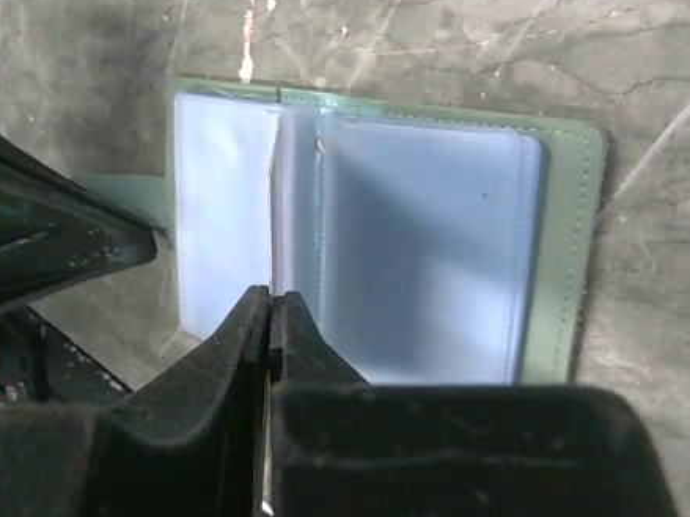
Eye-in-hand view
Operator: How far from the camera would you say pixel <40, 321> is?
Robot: 352 millimeters
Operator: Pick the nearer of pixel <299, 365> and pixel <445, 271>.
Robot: Pixel <299, 365>
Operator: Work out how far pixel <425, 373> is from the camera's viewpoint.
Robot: 186 millimeters
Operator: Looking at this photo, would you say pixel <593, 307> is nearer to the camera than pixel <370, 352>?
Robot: Yep
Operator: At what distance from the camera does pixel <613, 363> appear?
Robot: 161 millimeters
